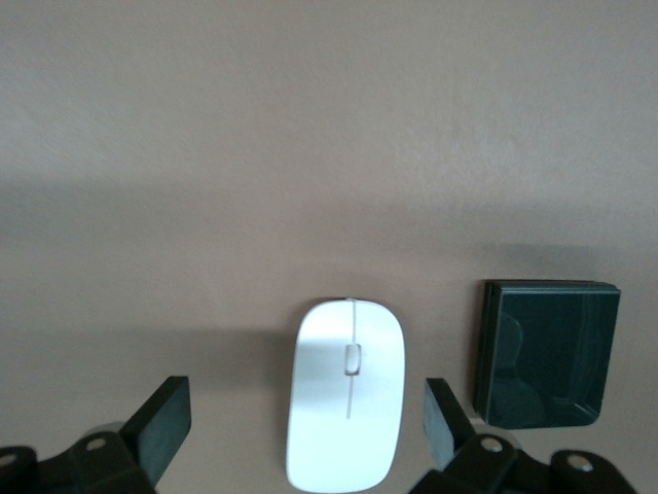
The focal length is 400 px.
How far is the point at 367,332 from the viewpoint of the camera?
19.0cm

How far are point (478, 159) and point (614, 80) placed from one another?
0.085 metres

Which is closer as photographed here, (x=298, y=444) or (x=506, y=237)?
(x=298, y=444)

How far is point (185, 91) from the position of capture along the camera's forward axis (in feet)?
0.604

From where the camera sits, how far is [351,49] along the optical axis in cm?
19.0

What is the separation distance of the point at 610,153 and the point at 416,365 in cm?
15.8

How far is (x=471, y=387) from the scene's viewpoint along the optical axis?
230 mm

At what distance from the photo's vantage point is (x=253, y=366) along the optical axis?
21.1 centimetres

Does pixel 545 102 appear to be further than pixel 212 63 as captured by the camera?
Yes

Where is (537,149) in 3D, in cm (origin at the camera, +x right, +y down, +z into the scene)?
(10.9, -5.4, 21.1)

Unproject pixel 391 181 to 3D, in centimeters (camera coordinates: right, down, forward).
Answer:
(3.0, -3.6, 20.4)

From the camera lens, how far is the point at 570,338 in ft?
0.718

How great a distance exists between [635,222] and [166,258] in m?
0.258

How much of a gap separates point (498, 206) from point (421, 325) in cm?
7.7

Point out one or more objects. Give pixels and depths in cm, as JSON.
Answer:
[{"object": "mouse", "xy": [346, 407], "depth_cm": 19.2}]

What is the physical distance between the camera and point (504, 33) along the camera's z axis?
0.650ft

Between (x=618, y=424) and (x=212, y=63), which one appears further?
(x=618, y=424)

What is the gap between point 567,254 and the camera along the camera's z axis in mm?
224
